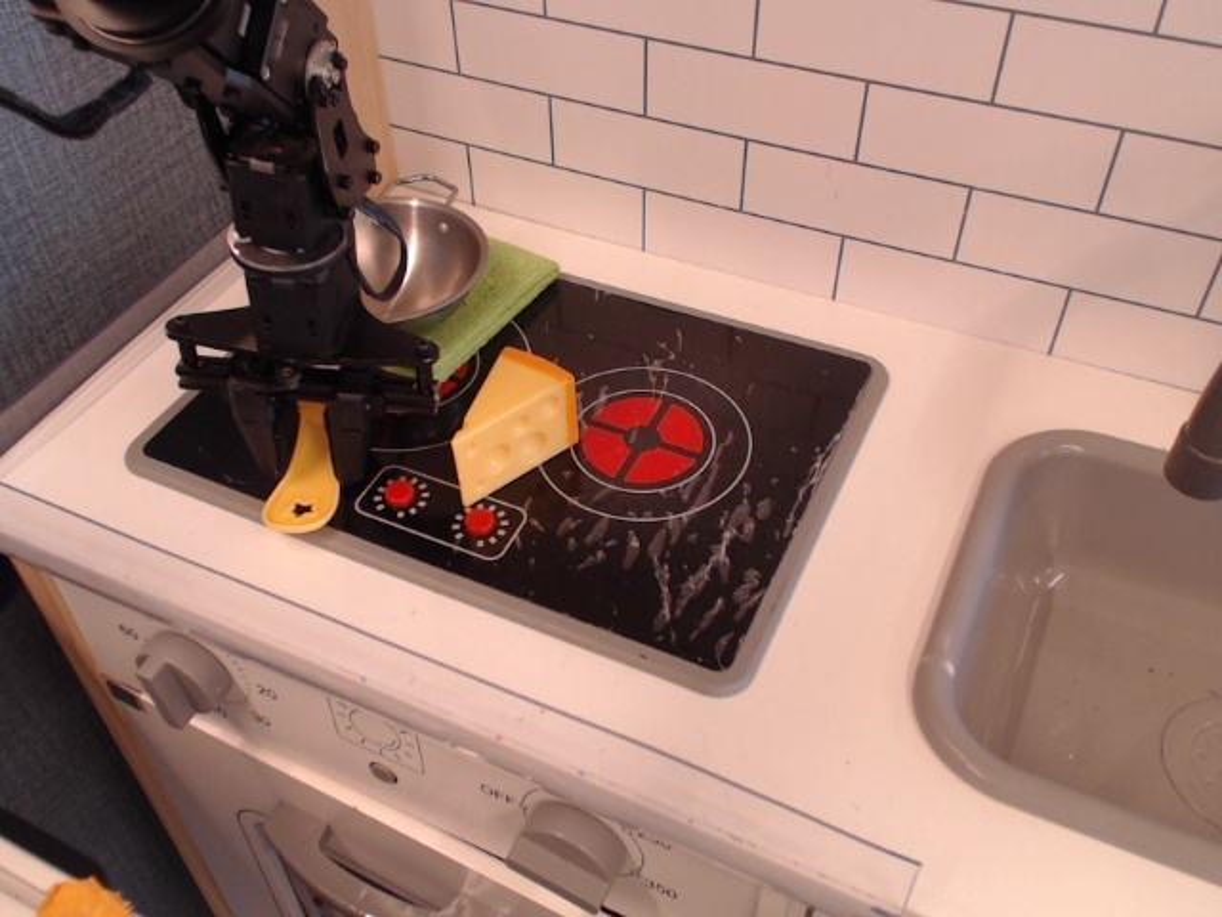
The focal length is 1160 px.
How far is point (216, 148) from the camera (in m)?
0.387
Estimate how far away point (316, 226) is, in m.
0.399
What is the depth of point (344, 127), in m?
0.384
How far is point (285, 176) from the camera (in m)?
0.382
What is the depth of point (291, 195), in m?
0.387
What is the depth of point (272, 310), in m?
0.421
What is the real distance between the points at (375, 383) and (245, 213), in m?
0.086
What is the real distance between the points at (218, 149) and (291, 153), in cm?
2.5
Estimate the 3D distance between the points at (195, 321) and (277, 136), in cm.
8.8
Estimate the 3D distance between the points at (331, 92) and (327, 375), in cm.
12.2
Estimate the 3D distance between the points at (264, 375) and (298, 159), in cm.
9.9
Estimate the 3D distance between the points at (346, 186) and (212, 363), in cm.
10.3
